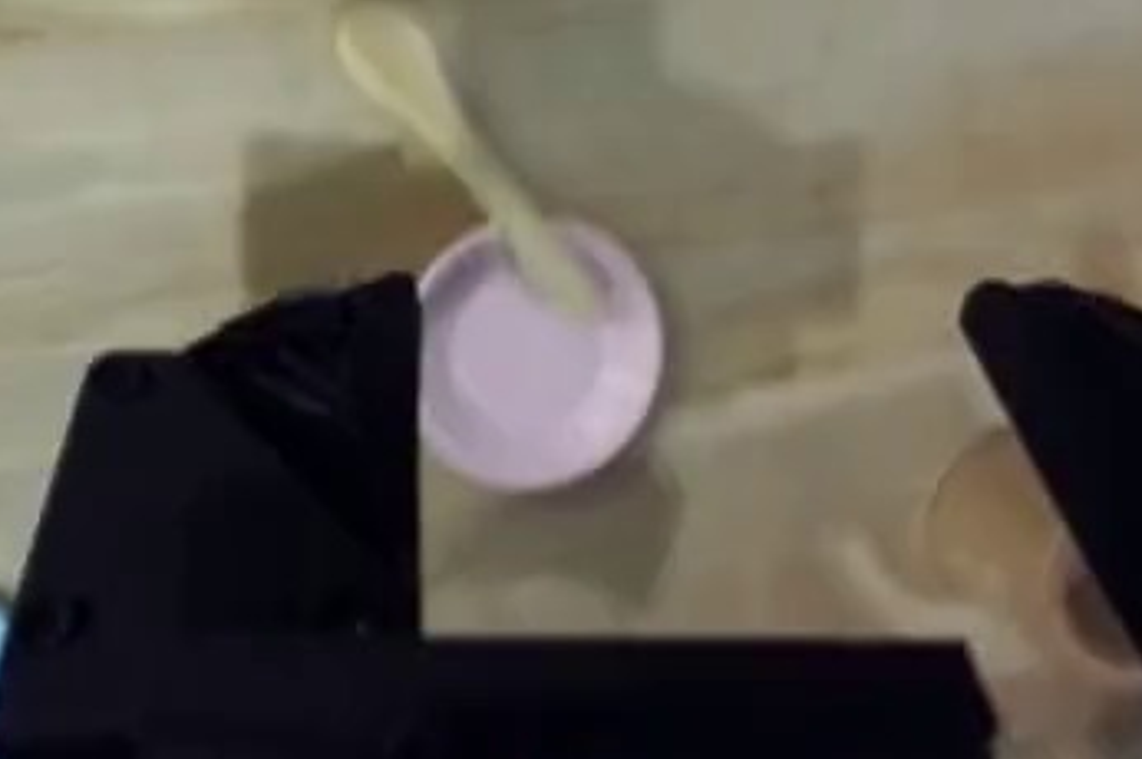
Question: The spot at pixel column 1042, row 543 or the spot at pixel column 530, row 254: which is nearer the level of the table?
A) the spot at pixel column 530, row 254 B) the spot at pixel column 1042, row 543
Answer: A) the spot at pixel column 530, row 254

